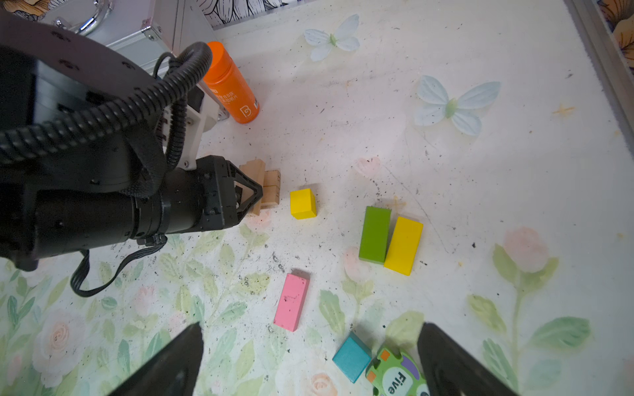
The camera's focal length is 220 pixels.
width of the pink plank at column 296, row 285 in scene (centimeters): 3
width of the green bar at column 373, row 249 in scene (centimeters): 3
max dimension of the green bar at column 373, row 249 (centimeters): 6
longest side of the yellow bar at column 408, row 230 (centimeters): 6
line length the pink plank at column 296, row 285 to the green bar at column 373, row 249 (centimeters): 11
farther from camera (the teal cube at column 353, row 356 vs the yellow cube at column 302, row 198): yellow cube
